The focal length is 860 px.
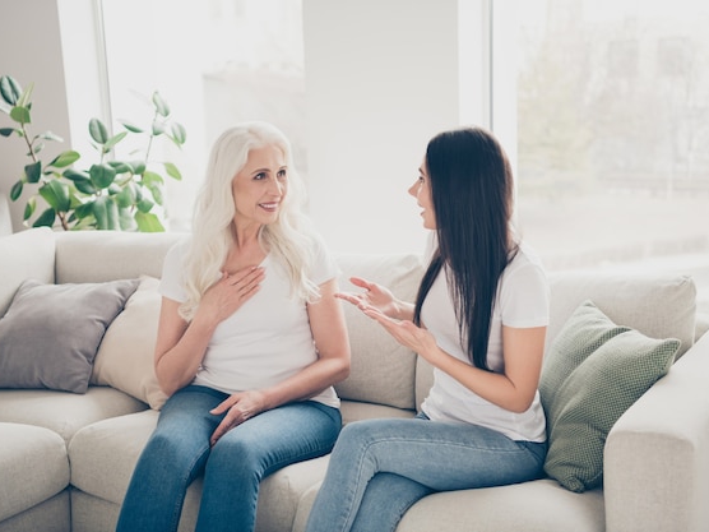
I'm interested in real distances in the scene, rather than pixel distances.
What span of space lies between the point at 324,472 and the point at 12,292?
1380mm

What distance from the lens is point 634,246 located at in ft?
10.2

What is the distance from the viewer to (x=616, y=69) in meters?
3.05

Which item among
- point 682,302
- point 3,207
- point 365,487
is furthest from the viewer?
point 3,207

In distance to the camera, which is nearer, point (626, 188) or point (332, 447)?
point (332, 447)

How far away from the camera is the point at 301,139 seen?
4.00m

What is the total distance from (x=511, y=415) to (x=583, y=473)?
0.18 m

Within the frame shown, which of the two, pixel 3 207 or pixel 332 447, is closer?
pixel 332 447

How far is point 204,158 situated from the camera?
4.33 meters

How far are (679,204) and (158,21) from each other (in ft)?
8.91

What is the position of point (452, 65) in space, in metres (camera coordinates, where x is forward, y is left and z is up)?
(3.05, -0.34, 0.71)

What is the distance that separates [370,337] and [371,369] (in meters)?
0.09

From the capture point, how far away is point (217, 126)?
4.23 metres

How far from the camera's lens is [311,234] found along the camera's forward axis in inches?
91.1

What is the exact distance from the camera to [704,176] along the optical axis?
2920 mm

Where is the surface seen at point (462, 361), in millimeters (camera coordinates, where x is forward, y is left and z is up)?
(1812, -225, -200)

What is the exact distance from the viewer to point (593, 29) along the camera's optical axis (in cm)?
308

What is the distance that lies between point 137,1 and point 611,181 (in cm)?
262

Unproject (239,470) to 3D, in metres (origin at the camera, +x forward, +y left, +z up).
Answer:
(1.85, 0.25, -0.44)

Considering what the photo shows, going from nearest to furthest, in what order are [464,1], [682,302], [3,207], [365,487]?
[365,487] < [682,302] < [464,1] < [3,207]

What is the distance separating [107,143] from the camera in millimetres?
3628

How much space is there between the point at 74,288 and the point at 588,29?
1981 mm

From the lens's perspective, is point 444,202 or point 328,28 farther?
point 328,28
